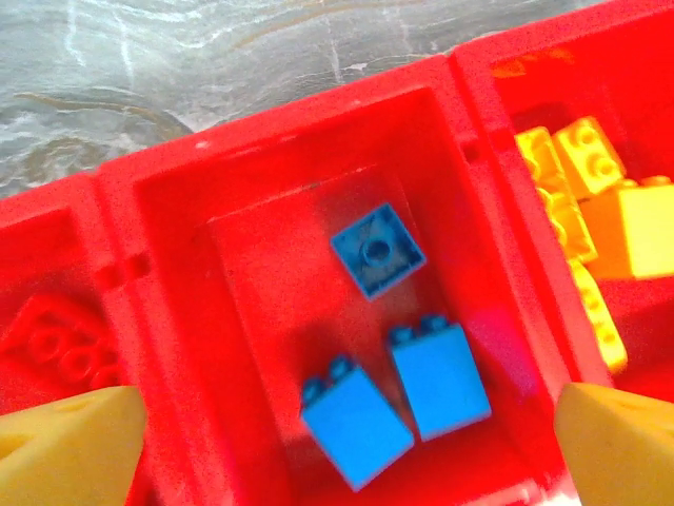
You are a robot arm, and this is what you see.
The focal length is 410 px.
### An arrow drawn on the photo from the orange-yellow square brick seen at (593, 166) to the blue lego seen at (359, 431) points which way horizontally, left or right?
left

### If this photo were mirrored left-to-right, would the orange-yellow square brick seen at (593, 166) then appear to the left of the blue lego seen at (359, 431)?
yes

### Turn the image a quarter turn counterclockwise. Which of the blue block seen at (377, 250) or the blue lego seen at (359, 431) would then be further right?
the blue lego

